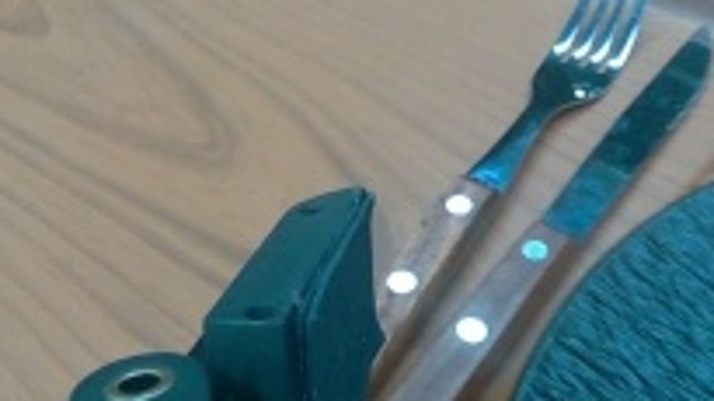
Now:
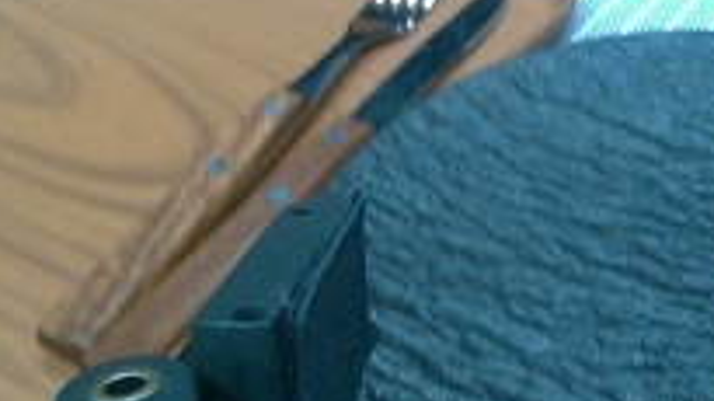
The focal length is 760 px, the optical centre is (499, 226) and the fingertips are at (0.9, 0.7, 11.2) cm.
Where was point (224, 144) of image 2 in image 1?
[406, 249]
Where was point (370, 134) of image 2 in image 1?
[574, 251]
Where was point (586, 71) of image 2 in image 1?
out of view
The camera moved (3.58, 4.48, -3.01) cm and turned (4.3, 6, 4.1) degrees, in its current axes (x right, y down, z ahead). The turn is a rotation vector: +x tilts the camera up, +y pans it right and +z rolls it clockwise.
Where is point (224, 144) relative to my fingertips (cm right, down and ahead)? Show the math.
Same point in image 1: (406, 249)
Lens distortion: small
Corrected for the turn = (406, 249) rotated by (-4.3, -6, -4.1) degrees = (327, 317)
Disparity in y = 317 − 144 = 173 px
Pixels from centre = 317 − 226 = 91 px
Depth = (focal length × move down − pixels from centre × move ahead) ÷ disparity = (760 × 4.48 − 91 × (-3.01)) ÷ 173 = (3404.8 − (-273.91)) ÷ 173 = 3678.71 ÷ 173 = 21.3 cm
Right of the camera = (x − centre x) × depth ÷ focal length = (224 − 499) × 21.3 ÷ 760 = -7.7 cm
Down from the camera = (y − centre y) × depth ÷ focal length = (144 − 226) × 21.3 ÷ 760 = -2.3 cm
Offset = (right, down, depth) − fingertips = (-7.7, -2.3, 21.3) − (0.9, 0.7, 11.2) = (-8.6, -3.0, 10.1) cm
Would the fingertips close on that exact spot? no
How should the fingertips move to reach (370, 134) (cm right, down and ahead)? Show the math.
Same point in image 1: (574, 251)
Lens distortion: small
Corrected for the turn = (574, 251) rotated by (-4.3, -6, -4.1) degrees = (498, 305)
Disparity in y = 305 − 134 = 171 px
Pixels from centre = 305 − 226 = 79 px
Depth = (focal length × move down − pixels from centre × move ahead) ÷ disparity = (760 × 4.48 − 79 × (-3.01)) ÷ 171 = (3404.8 − (-237.79)) ÷ 171 = 3642.59 ÷ 171 = 21.3 cm
Right of the camera = (x − centre x) × depth ÷ focal length = (370 − 499) × 21.3 ÷ 760 = -3.6 cm
Down from the camera = (y − centre y) × depth ÷ focal length = (134 − 226) × 21.3 ÷ 760 = -2.6 cm
Offset = (right, down, depth) − fingertips = (-3.6, -2.6, 21.3) − (0.9, 0.7, 11.2) = (-4.5, -3.3, 10.1) cm
Would the fingertips close on that exact spot? no
